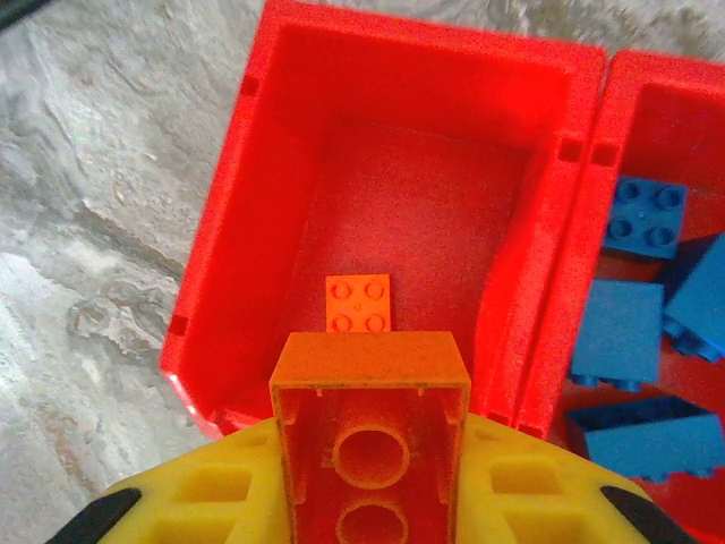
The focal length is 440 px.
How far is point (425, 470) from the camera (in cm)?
8.1
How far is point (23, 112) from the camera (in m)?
0.271
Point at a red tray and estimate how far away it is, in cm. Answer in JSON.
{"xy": [215, 249], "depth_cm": 16.1}
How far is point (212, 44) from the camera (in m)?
0.251
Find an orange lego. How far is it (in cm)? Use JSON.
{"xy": [370, 380], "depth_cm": 6.8}
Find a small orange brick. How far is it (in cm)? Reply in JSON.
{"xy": [359, 305], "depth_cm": 21.1}
